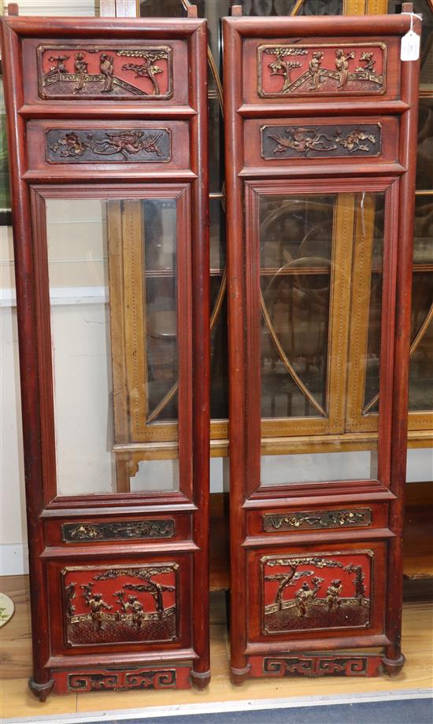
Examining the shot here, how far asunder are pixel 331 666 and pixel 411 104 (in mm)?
1487

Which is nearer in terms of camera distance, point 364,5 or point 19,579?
point 364,5

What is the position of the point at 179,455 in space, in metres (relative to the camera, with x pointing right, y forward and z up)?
(-0.10, 1.84, -0.24)

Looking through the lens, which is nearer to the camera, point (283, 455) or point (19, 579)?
point (283, 455)

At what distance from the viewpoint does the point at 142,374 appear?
184cm

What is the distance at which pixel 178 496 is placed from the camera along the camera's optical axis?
185 cm

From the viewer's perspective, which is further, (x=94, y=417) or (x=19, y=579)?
(x=19, y=579)

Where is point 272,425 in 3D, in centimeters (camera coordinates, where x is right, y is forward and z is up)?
(15, 187, -17)

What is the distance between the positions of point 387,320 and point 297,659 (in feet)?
3.13

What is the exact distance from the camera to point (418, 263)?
211cm

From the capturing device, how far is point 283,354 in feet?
6.11

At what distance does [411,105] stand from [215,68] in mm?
589

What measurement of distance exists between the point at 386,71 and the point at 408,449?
4.13ft

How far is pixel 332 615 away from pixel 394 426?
0.55m

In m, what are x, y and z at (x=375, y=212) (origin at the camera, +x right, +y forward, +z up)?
(0.40, 1.80, 0.38)

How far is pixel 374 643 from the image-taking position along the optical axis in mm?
1947

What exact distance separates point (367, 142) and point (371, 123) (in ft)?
0.15

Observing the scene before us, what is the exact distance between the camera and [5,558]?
248 centimetres

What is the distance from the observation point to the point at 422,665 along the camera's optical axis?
2008mm

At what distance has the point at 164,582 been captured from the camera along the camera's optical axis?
188cm

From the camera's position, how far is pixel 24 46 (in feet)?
5.37
